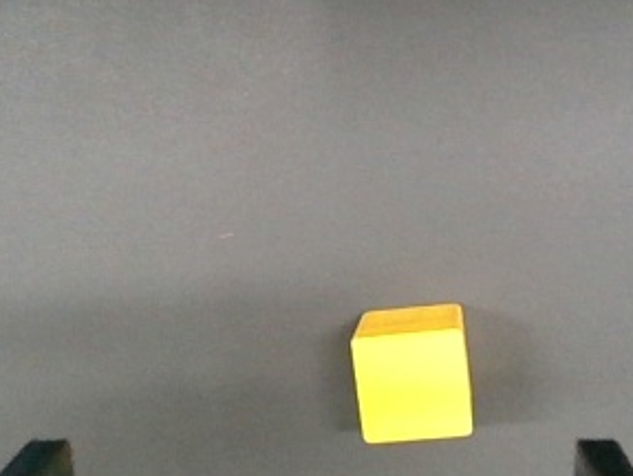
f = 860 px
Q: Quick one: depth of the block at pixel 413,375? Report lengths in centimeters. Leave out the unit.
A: 38.7
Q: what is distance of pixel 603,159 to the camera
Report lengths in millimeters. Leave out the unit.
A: 407
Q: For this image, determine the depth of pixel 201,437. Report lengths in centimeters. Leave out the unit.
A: 46.4
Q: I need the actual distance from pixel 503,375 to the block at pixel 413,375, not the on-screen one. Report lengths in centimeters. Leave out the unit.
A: 6.8
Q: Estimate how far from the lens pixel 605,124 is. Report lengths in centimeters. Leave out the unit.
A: 40.4
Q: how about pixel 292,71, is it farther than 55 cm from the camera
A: no
